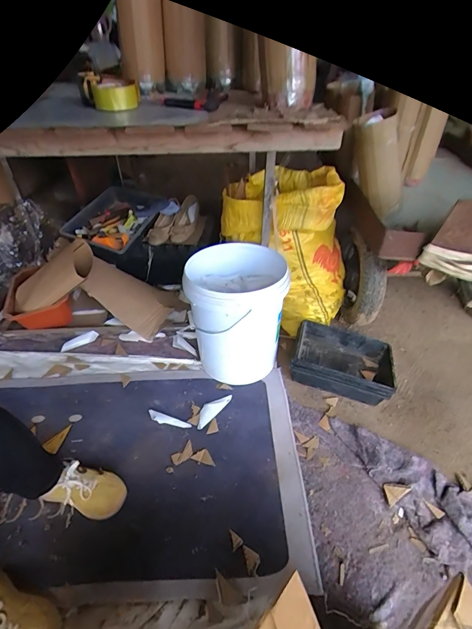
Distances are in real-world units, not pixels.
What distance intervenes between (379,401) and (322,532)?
44.0cm

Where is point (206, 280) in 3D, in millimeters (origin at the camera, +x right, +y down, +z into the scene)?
(-92, -104, 1067)

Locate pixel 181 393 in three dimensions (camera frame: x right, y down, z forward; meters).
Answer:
(-0.169, 0.247, 1.080)

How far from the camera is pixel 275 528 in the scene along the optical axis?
2.598 ft

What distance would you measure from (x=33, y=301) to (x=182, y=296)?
513mm

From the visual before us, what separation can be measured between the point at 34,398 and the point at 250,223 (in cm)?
86.4

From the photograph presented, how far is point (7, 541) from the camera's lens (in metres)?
0.779

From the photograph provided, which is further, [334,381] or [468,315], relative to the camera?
[468,315]

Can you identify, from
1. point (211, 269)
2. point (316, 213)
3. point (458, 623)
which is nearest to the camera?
point (458, 623)

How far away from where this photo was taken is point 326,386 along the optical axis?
1079 mm

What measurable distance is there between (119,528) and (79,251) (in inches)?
32.20

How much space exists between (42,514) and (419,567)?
852 mm

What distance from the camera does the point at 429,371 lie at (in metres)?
1.164

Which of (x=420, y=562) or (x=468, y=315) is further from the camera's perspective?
(x=468, y=315)

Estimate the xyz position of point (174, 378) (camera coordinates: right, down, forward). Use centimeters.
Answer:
(-20.1, 20.9, 113.5)

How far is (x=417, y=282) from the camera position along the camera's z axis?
4.530 feet

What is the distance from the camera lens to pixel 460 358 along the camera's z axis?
1.149 meters

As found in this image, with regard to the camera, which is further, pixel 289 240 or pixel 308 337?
pixel 308 337

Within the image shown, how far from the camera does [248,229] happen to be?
1.075 metres

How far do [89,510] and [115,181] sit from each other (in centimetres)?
151.6

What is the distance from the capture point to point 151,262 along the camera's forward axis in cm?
134.1

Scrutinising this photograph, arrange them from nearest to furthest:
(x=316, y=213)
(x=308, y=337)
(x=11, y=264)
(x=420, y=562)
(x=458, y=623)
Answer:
(x=458, y=623), (x=420, y=562), (x=316, y=213), (x=308, y=337), (x=11, y=264)

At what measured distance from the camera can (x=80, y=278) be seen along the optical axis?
1.116m
